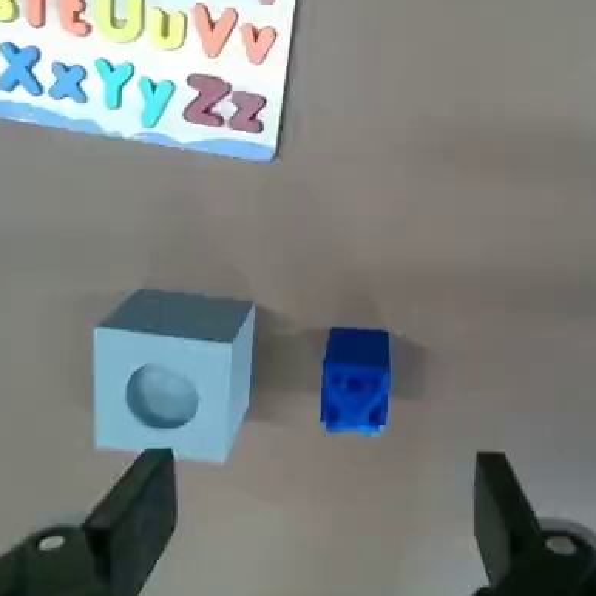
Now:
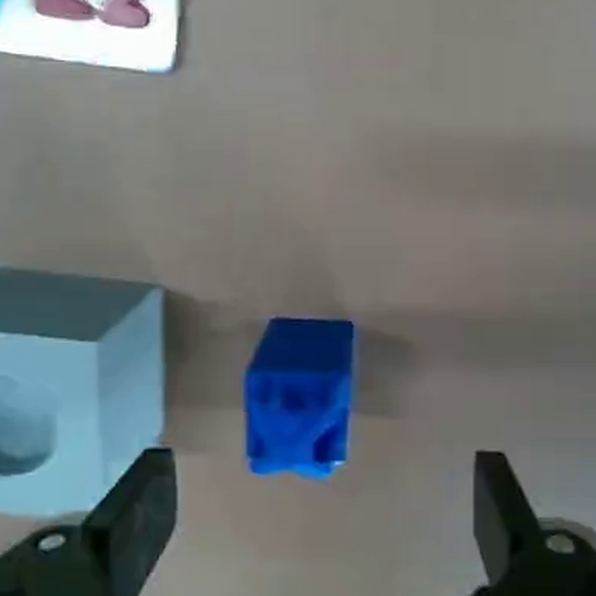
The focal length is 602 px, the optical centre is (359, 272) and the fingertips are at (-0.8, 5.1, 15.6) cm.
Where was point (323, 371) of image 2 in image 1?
[372, 366]
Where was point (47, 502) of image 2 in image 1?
[185, 449]
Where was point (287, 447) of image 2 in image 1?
[353, 414]
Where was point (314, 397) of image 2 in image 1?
[369, 382]
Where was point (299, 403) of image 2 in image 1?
[359, 385]
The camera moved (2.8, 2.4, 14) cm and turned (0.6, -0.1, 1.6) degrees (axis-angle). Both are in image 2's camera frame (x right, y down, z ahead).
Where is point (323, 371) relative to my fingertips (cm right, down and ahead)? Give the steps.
In image 1: (372, 366)
Lens distortion: small
Corrected for the turn = (372, 366) rotated by (-0.6, 0.1, -1.6) degrees = (376, 372)
Disparity in x = 376 - 323 = 53 px
Pixels from centre = 376 - 359 = 17 px
Depth = (focal length × move right - pixels from centre × move ahead) / disparity = (602 × 2.8 - 17 × 14) / 53 = (1685.6 - 238) / 53 = 1447.6 / 53 = 27.3 cm
Right of the camera = (x - centre x) × depth / focal length = (323 - 359) × 27.3 / 602 = -1.6 cm
Down from the camera = (y - centre y) × depth / focal length = (371 - 272) × 27.3 / 602 = 4.5 cm
From the fingertips = (right, down, depth) - fingertips = (-1.6, 4.5, 27.3) - (-0.8, 5.1, 15.6) = (-0.8, -0.6, 11.7) cm
Is that point where the fingertips would close? no
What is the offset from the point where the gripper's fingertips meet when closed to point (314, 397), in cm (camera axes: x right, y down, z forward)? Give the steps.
In image 1: (369, 382)
Lens distortion: small
Corrected for the turn = (369, 382) rotated by (-0.6, 0.1, -1.6) degrees = (373, 388)
Disparity in x = 373 - 314 = 59 px
Pixels from centre = 373 - 359 = 14 px
Depth = (focal length × move right - pixels from centre × move ahead) / disparity = (602 × 2.8 - 14 × 14) / 59 = (1685.6 - 196) / 59 = 1489.6 / 59 = 25.2 cm
Right of the camera = (x - centre x) × depth / focal length = (314 - 359) × 25.2 / 602 = -1.9 cm
Down from the camera = (y - centre y) × depth / focal length = (397 - 272) × 25.2 / 602 = 5.2 cm
From the fingertips = (right, down, depth) - fingertips = (-1.9, 5.2, 25.2) - (-0.8, 5.1, 15.6) = (-1.1, 0.1, 9.6) cm
Is that point where the fingertips would close? no
